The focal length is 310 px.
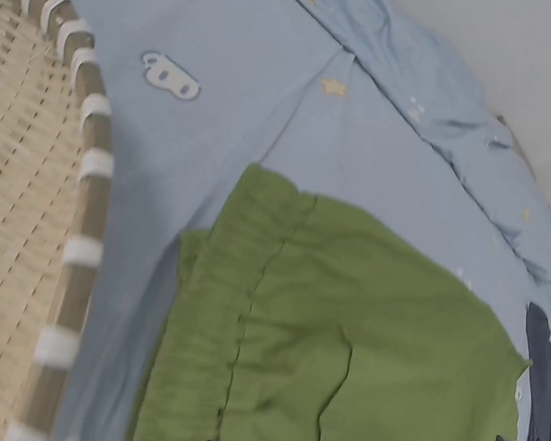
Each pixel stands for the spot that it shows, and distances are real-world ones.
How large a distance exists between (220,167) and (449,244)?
314 millimetres

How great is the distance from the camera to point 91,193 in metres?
0.088

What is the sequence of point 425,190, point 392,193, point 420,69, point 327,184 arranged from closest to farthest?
point 327,184, point 392,193, point 425,190, point 420,69

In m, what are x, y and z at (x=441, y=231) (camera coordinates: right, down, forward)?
(0.217, 0.008, 0.368)

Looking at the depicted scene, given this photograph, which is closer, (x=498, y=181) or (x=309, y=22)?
(x=309, y=22)

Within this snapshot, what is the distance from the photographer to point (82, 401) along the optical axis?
0.377ft

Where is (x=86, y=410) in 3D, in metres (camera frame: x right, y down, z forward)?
(-0.090, 0.077, 0.114)

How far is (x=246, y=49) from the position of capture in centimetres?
29.1

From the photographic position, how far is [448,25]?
111.4 cm

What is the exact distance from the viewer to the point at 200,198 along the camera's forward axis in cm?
19.8

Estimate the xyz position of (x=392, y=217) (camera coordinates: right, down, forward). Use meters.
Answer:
(0.122, -0.006, 0.312)

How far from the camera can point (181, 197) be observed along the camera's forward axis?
0.191 metres

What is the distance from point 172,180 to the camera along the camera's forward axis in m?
0.194

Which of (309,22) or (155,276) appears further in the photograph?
(309,22)

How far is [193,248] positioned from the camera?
16.1 centimetres

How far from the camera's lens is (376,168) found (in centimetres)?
33.2

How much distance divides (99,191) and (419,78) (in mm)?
497

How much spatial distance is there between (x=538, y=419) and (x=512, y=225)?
16.07 inches

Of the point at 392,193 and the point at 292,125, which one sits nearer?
the point at 292,125

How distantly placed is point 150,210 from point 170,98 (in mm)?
91

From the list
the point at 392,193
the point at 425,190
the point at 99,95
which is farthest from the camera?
the point at 425,190

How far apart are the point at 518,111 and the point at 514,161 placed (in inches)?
36.45

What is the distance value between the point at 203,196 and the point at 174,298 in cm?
6.8
